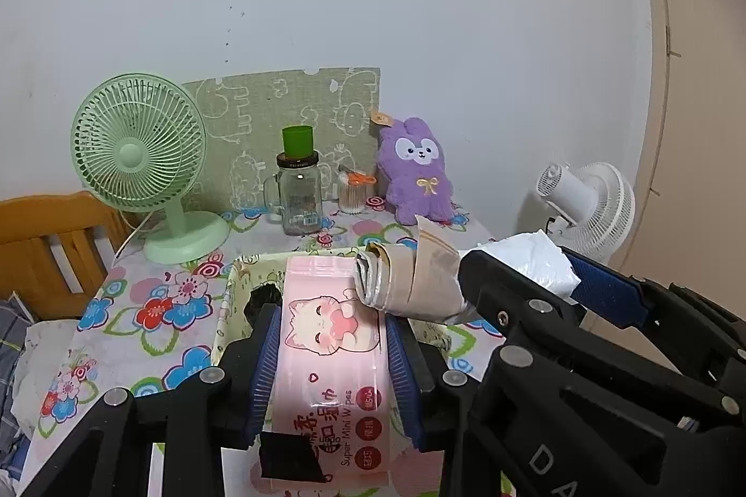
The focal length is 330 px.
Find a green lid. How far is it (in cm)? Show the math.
Pixel: (298, 139)
Edges: (297, 125), (298, 159)
Apparent size = √((298 - 297)² + (159 - 125)²) = 34 px
Actual size ≈ 5.5 cm
Depth = focal length × actual size / apparent size = 330 × 5.5 / 34 = 53.4 cm
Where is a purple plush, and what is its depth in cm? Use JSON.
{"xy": [411, 155], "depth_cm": 60.4}
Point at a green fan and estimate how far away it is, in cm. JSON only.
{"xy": [138, 134], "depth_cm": 37.5}
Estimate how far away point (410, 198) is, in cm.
59.5
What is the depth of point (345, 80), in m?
0.61
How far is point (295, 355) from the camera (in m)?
0.11
